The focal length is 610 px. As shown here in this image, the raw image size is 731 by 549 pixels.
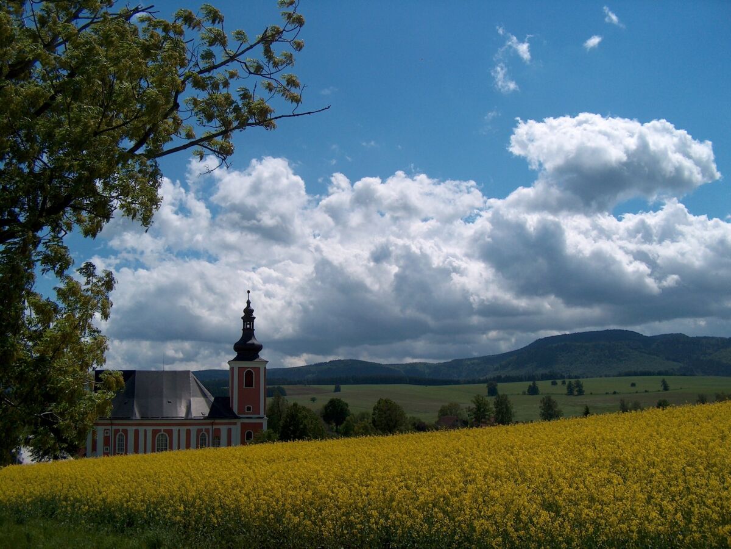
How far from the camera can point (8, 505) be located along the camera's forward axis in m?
19.6

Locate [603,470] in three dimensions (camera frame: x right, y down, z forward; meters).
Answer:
(4.27, 3.49, 10.88)

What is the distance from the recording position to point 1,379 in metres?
8.38

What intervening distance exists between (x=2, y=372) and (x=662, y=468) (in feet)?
34.6

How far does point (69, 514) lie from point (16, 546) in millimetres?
4480

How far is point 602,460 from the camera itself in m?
11.6

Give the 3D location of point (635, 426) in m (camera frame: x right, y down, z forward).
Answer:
(6.69, 3.77, 15.09)

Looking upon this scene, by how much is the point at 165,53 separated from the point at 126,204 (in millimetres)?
2220

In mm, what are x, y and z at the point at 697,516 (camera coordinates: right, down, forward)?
(4545, 3318, 8336)

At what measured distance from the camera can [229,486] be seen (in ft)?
48.8

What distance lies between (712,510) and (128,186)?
935 centimetres

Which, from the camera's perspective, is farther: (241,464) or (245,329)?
(245,329)

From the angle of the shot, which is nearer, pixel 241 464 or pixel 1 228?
pixel 1 228

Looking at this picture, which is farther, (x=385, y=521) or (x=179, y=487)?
(x=179, y=487)

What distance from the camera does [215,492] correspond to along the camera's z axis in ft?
48.3

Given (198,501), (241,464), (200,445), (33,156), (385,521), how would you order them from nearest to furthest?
(33,156) < (385,521) < (198,501) < (241,464) < (200,445)

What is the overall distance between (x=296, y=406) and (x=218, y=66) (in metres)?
57.9

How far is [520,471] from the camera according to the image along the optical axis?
11.6 m

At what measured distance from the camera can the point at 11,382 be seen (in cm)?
855

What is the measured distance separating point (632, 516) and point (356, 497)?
517 centimetres

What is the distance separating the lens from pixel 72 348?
29.4ft

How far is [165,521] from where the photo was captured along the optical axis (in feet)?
48.9

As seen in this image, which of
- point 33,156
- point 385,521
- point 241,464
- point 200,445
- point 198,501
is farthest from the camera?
point 200,445
